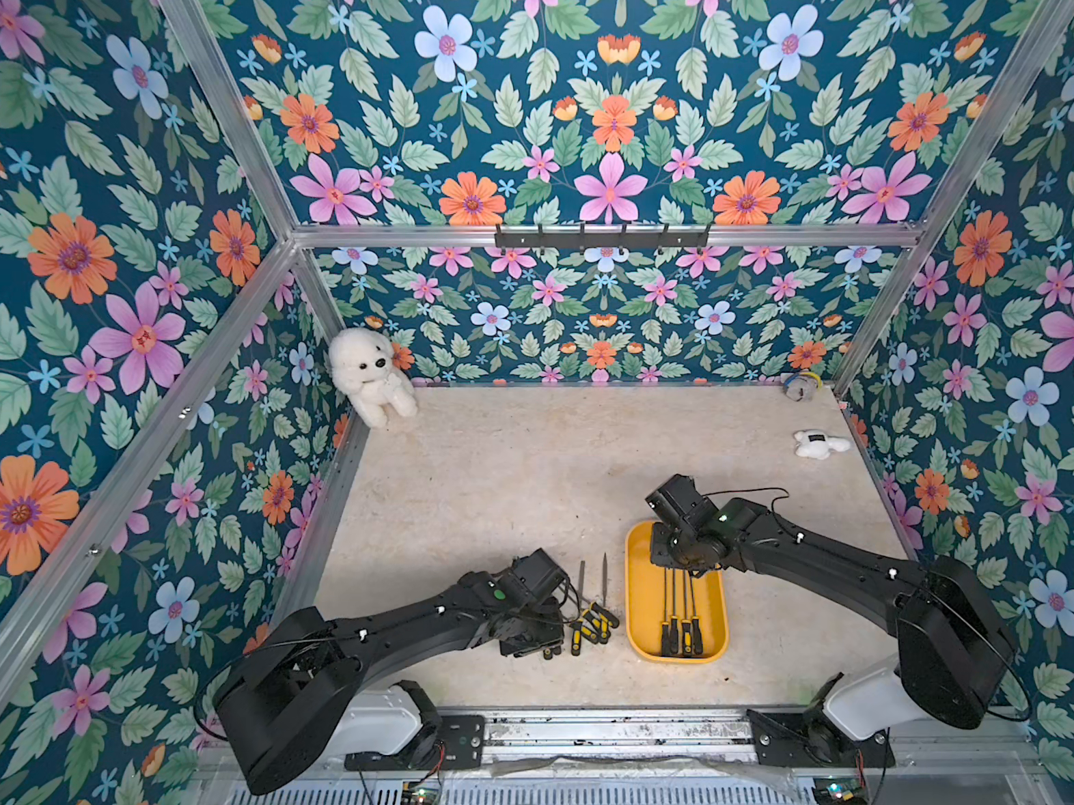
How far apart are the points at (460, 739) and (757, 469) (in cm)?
75.4
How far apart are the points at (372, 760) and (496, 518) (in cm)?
43.5
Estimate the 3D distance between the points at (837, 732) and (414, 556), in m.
0.732
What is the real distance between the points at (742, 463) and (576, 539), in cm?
40.5
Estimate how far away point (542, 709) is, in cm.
80.0
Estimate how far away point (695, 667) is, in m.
0.822
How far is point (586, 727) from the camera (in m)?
0.773
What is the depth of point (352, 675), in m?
0.432
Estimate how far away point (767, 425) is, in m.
1.156
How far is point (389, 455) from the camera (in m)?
1.112
